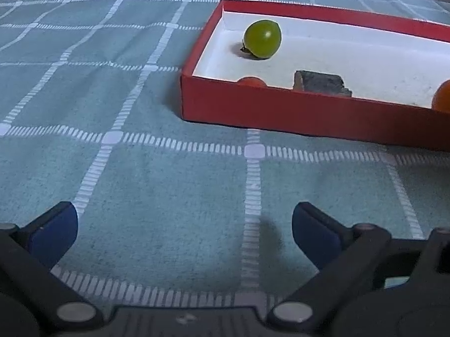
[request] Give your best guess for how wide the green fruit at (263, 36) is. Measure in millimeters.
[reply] 32 mm.
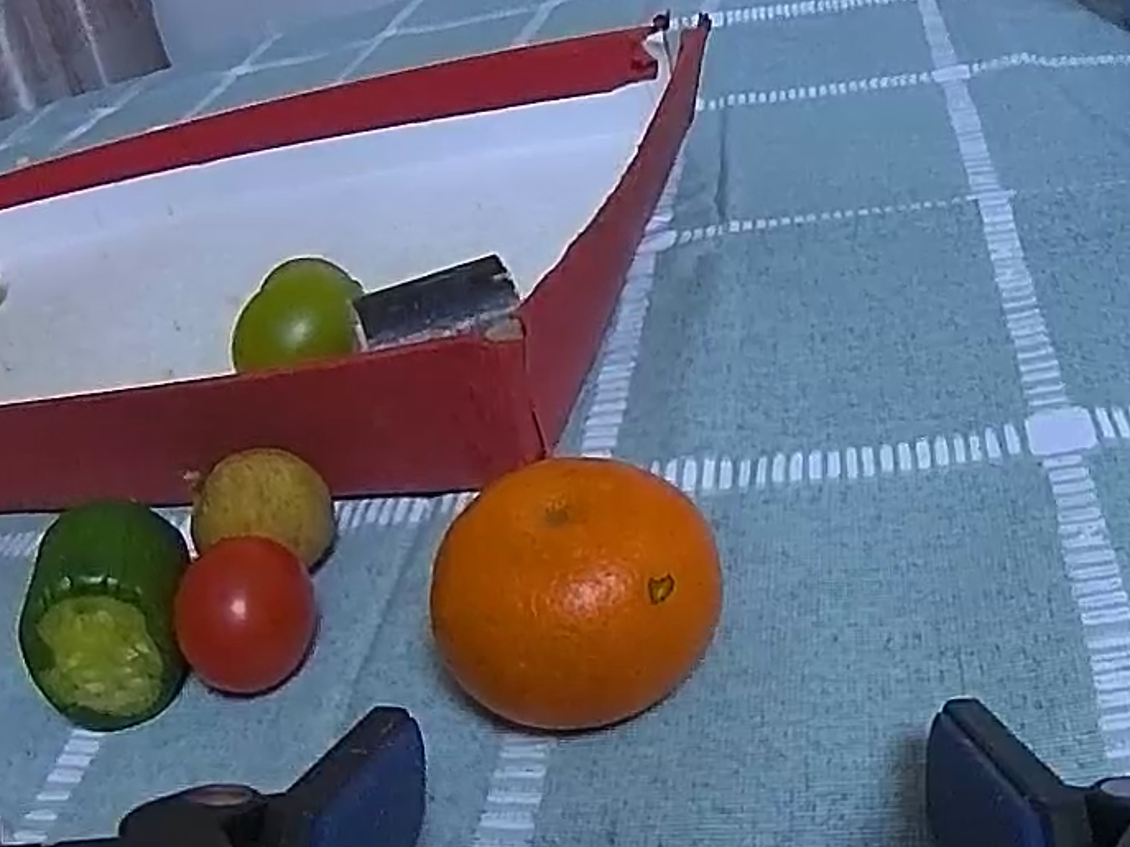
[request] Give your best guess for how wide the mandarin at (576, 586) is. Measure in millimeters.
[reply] 43 mm.
